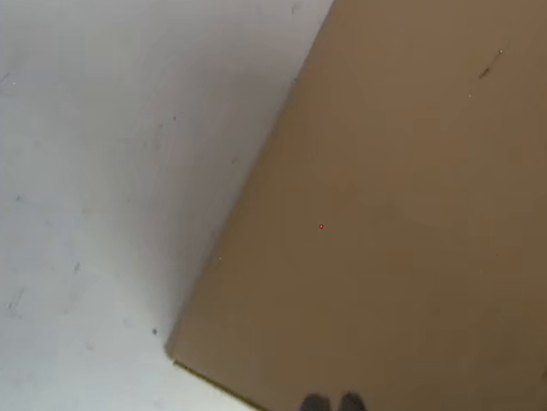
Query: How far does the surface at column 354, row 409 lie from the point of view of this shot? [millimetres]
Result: 94 millimetres
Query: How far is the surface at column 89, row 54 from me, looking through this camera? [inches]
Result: 8.3 inches
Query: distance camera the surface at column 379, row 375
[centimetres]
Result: 12.6 centimetres
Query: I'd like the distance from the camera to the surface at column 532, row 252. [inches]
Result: 4.2 inches
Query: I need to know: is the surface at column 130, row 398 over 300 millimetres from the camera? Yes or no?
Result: No
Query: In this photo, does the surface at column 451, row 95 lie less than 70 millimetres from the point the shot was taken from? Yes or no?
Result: No
